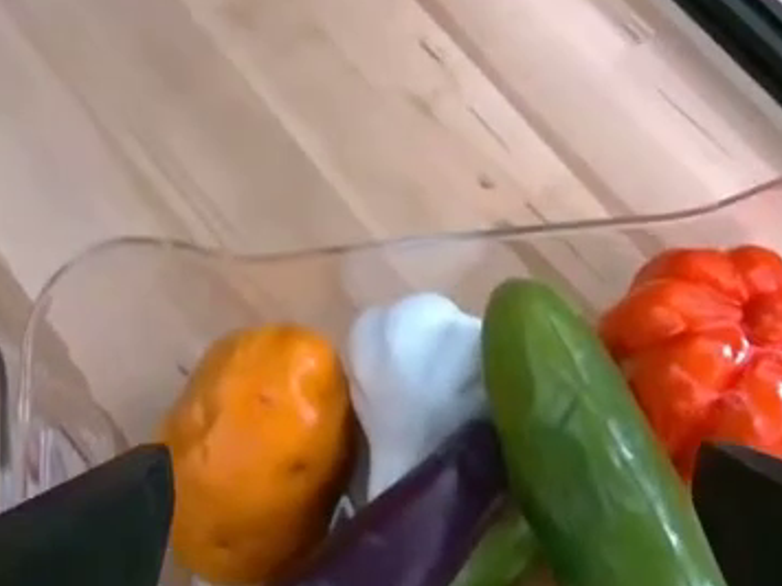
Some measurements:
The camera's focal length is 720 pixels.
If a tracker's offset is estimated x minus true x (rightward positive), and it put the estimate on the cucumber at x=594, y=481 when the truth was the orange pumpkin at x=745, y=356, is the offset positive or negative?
negative
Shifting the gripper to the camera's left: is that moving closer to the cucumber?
no
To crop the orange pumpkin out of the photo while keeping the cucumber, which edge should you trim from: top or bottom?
top
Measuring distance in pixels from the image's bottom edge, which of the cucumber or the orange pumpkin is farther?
the orange pumpkin
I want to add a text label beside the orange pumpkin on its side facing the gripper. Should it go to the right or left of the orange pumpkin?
left
